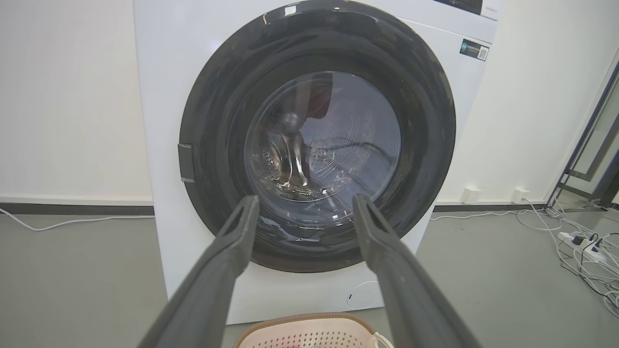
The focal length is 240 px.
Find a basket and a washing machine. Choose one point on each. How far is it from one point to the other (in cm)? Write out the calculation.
Basket: at (323, 330), depth ≈ 47.0 cm
Washing machine: at (308, 94), depth ≈ 39.8 cm
Gap across the image ≈ 45.5 cm
Depth gap = 47.0 − 39.8 = 7.2 cm
Distance = √(gap across the image² + depth gap²) = √(45.5² + 7.2²) = 46.1 cm
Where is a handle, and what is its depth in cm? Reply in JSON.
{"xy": [426, 323], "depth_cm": 5.1}
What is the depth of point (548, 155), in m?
1.170
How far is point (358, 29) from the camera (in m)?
0.334
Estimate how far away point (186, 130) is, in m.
0.350
